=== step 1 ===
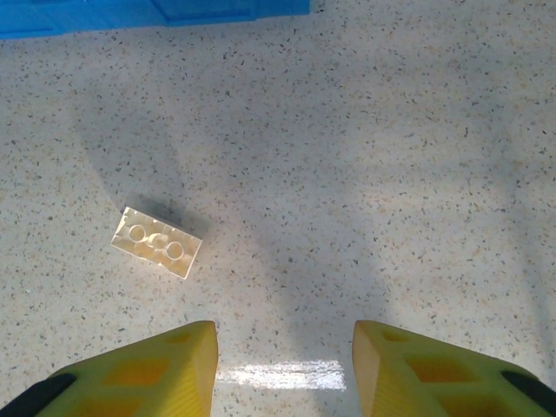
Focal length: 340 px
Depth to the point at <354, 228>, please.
about 26.5 centimetres

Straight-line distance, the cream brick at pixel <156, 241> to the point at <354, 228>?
about 15.0 centimetres

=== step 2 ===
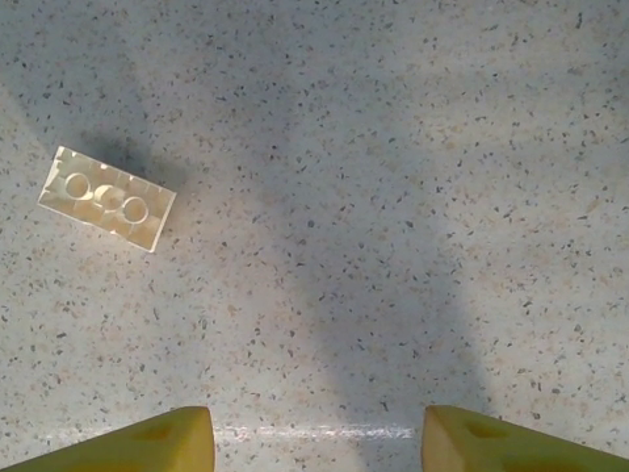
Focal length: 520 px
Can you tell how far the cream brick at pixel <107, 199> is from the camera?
about 25.2 centimetres

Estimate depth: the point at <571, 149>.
about 25.8 centimetres

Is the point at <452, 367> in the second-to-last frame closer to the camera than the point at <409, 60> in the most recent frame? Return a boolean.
true

